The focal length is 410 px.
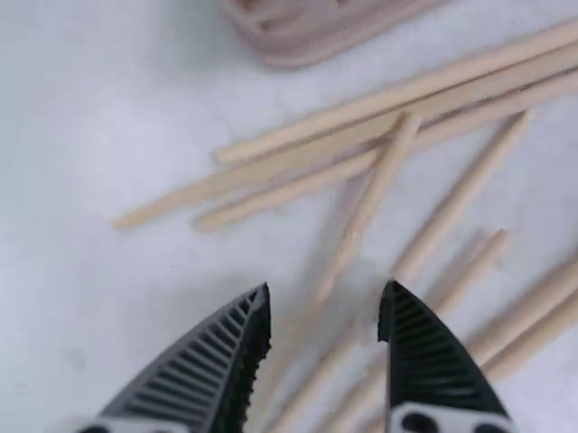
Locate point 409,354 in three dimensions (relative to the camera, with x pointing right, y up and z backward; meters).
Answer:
(0.028, -0.032, -0.095)

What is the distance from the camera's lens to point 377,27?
0.393 ft

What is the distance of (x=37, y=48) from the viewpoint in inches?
5.18

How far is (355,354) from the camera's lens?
0.150 metres

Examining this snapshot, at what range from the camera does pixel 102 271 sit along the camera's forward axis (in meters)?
0.153

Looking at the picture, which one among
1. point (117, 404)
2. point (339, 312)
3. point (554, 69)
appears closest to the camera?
point (117, 404)

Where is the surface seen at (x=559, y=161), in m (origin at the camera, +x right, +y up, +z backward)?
(0.082, 0.017, -0.125)

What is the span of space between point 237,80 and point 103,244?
3.04 inches

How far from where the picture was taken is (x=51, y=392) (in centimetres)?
17.0

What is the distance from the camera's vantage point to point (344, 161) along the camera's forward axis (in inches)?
5.20

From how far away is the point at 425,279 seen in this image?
13.9cm

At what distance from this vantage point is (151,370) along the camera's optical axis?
3.64 inches

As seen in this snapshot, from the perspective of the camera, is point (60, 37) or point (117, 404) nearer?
point (117, 404)

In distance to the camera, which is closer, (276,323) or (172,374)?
(172,374)

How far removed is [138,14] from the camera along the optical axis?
125 mm

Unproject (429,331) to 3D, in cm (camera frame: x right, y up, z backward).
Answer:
(3.5, -2.9, -10.2)

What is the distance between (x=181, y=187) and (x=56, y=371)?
3.83 inches

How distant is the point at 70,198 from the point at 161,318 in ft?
0.179

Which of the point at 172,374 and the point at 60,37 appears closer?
the point at 172,374

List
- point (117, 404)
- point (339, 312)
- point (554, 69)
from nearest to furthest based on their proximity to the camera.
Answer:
1. point (117, 404)
2. point (554, 69)
3. point (339, 312)

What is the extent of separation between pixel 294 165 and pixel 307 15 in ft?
0.145

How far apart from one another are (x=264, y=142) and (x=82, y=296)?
0.305ft

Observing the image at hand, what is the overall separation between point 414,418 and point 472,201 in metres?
0.077
